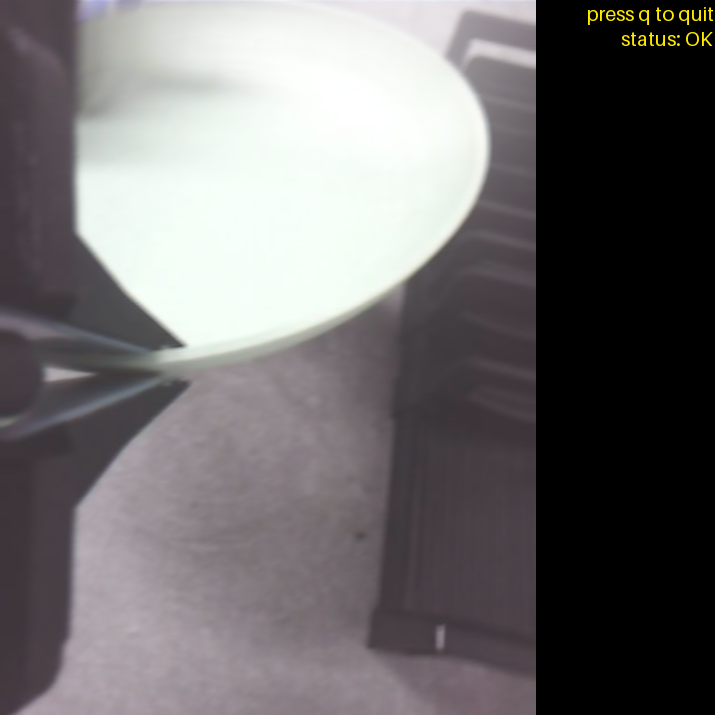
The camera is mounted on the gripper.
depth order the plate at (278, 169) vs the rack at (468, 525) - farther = The rack
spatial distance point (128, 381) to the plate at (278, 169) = 11.8 centimetres
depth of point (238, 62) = 21.6 centimetres
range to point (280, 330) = 11.2 centimetres
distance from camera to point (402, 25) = 50.2 centimetres
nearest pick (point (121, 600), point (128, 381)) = Point (128, 381)
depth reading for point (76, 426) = 8.0 centimetres
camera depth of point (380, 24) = 19.4 centimetres
